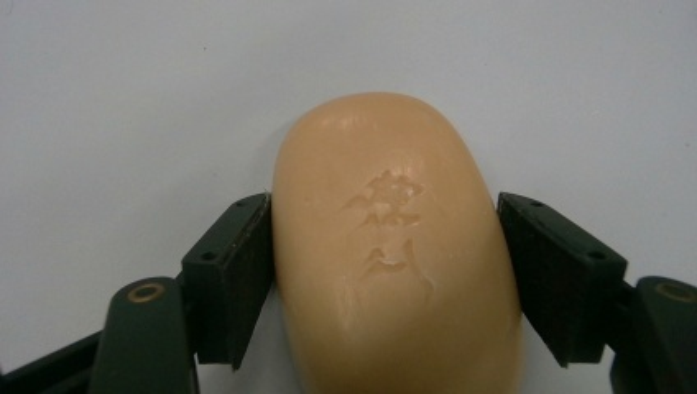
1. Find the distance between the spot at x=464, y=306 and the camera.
7.1 cm
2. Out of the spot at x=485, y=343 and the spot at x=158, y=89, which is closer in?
the spot at x=485, y=343
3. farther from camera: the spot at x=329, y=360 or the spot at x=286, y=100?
the spot at x=286, y=100
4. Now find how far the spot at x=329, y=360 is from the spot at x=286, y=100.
8.7 cm
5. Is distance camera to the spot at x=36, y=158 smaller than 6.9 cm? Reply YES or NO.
NO
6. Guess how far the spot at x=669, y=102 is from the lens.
12.4 cm
